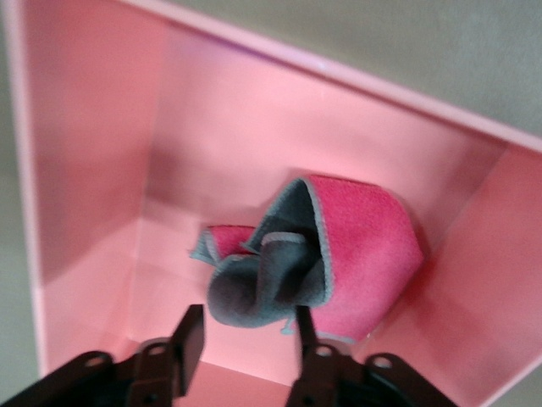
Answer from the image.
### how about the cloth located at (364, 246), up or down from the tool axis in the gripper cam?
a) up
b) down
a) up

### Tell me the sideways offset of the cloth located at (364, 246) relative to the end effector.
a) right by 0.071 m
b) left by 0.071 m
a) right by 0.071 m

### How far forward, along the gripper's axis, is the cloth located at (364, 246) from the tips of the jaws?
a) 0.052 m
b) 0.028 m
a) 0.052 m

